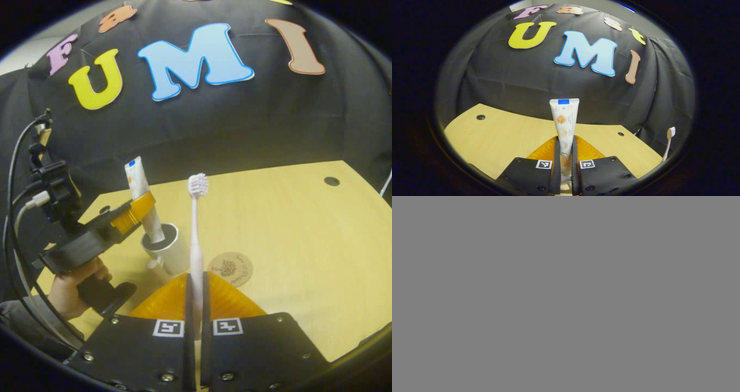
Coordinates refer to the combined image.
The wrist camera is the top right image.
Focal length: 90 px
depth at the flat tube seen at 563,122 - 10 cm
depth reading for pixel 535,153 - 8 cm
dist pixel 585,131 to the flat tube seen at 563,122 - 45 cm
